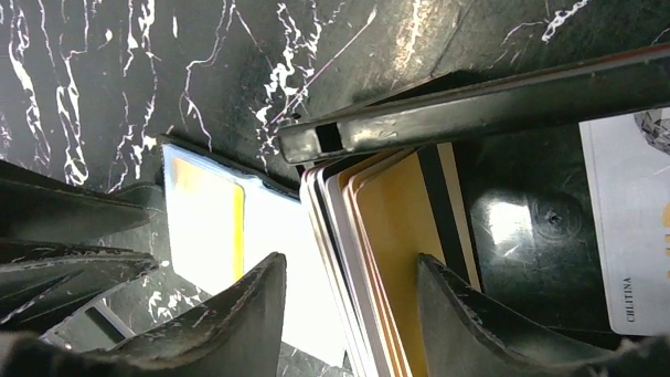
I need to move sideways to line up with the white VIP card at pixel (646, 157), and the move is 0.097 meters to the right.
The white VIP card at pixel (646, 157) lies ahead of the gripper tips, along the gripper axis, by 0.021 meters.
